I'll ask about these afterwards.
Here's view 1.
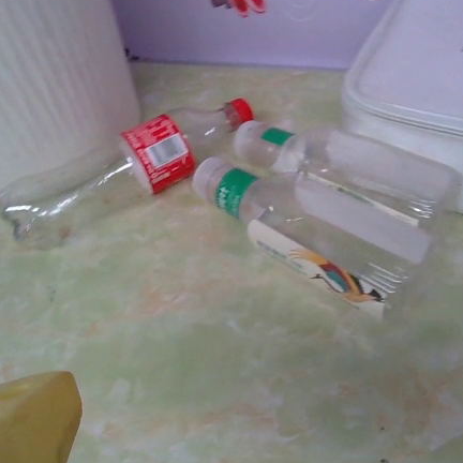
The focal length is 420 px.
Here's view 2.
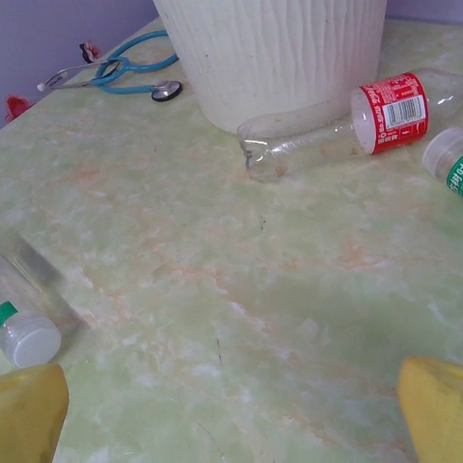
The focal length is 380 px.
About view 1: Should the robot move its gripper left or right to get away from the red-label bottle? Right.
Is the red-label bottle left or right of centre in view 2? Right.
